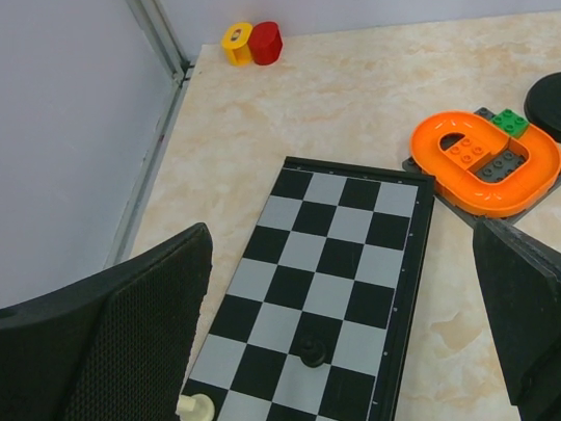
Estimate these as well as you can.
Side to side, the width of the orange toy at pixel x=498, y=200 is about 5.6 inches.
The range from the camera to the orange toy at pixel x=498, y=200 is 16.9 inches.
